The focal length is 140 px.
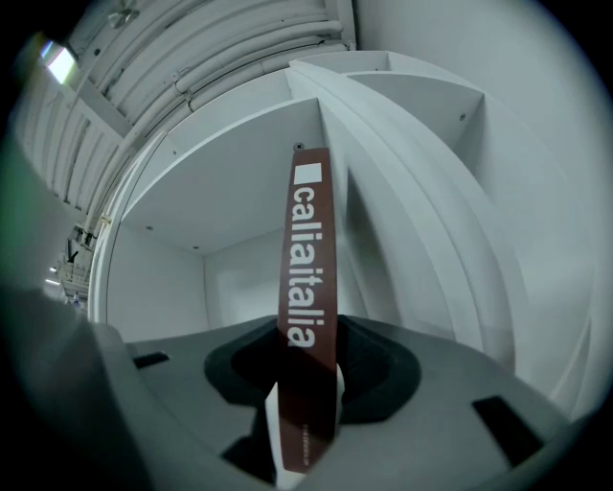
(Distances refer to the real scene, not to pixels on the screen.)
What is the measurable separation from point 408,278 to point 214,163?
0.23 metres

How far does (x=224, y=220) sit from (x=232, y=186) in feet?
0.30

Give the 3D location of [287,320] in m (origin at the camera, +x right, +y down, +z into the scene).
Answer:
(-0.014, 0.049, 0.086)

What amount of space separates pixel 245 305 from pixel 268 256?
0.13 metres

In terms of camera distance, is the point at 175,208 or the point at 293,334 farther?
the point at 175,208

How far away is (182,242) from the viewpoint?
27.6 centimetres

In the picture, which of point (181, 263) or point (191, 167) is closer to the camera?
point (191, 167)

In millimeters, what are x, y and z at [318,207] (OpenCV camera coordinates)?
(7, -27, 105)

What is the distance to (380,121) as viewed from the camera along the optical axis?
6.7 centimetres

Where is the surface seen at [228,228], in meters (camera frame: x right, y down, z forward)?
(-0.175, -0.033, 0.288)

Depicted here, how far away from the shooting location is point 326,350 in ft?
0.25

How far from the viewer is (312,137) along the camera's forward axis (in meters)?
0.16

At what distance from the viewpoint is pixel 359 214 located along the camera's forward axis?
0.447 ft

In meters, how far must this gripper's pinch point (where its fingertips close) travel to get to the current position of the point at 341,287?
0.19

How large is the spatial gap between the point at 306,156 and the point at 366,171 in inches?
2.37

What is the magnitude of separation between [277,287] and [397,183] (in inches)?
11.51

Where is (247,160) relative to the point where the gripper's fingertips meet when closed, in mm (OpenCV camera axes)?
(-73, -161, 57)

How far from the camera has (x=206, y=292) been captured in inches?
13.15

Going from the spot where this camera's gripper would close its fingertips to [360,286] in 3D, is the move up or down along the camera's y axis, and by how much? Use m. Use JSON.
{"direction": "down", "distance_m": 0.025}

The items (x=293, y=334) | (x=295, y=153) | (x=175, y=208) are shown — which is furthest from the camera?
(x=175, y=208)

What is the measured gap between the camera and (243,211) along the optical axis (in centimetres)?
25.3

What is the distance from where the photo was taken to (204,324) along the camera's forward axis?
292 millimetres

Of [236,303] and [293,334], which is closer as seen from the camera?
[293,334]

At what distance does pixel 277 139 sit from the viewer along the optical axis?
0.489ft

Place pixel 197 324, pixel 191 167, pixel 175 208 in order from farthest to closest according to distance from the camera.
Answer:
pixel 197 324 → pixel 175 208 → pixel 191 167

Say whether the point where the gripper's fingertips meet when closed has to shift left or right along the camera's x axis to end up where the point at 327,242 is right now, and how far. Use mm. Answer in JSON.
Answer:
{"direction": "right", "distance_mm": 19}

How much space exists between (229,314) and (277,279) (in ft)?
0.51
